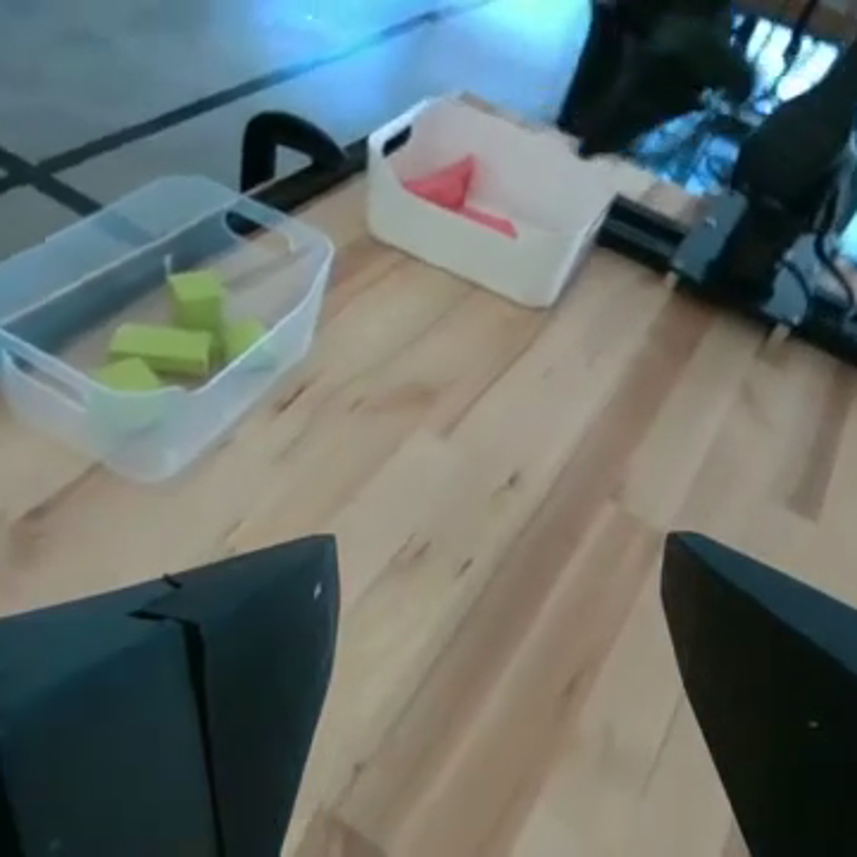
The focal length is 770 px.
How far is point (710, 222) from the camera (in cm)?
73.7
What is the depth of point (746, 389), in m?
0.625
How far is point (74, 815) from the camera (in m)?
0.043
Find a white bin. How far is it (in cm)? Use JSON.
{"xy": [48, 301], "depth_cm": 48.2}
